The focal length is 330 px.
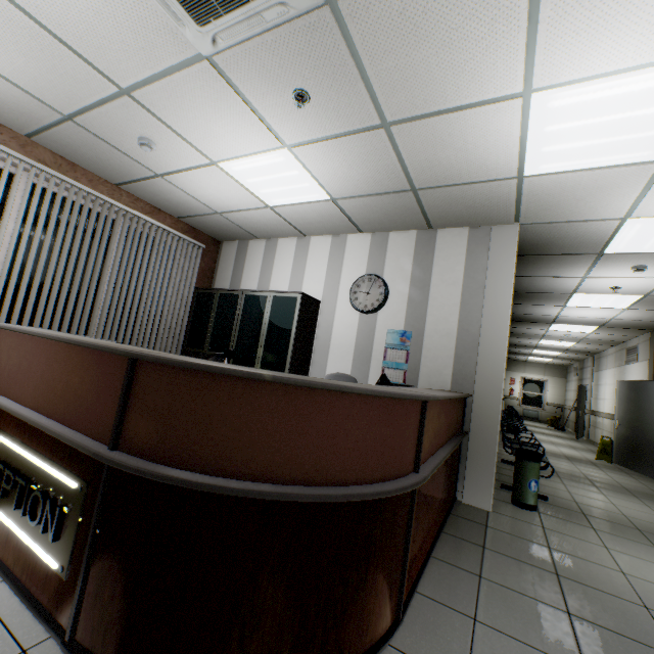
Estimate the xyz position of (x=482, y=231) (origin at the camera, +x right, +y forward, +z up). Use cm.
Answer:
(196, 412, 120)

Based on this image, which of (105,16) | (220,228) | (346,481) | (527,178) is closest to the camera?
(346,481)

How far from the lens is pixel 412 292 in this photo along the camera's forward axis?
14.4 ft

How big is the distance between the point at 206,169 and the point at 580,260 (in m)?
5.12

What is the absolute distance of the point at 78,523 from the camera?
55.2 inches

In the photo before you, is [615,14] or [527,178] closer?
[615,14]

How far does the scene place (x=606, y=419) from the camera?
1052 cm

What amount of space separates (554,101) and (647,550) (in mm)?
4136

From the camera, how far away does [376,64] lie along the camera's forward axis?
218 centimetres

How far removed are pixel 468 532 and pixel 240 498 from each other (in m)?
2.59

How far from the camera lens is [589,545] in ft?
10.1

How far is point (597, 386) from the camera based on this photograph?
39.1 ft

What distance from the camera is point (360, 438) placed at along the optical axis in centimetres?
144

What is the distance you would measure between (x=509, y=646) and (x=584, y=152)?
340 centimetres

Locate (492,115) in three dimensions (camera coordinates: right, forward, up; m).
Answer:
(1.23, 2.44, 1.57)

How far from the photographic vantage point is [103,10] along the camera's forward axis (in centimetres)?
211

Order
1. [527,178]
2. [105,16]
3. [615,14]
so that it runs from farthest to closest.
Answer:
[527,178]
[105,16]
[615,14]

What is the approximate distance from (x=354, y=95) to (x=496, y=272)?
8.50 ft

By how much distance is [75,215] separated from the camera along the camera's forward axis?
414 cm

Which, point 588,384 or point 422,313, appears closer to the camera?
point 422,313

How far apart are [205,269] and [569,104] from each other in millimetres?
5540

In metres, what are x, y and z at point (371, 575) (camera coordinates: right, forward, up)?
(0.20, 1.49, -1.13)

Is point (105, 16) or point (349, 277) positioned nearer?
point (105, 16)
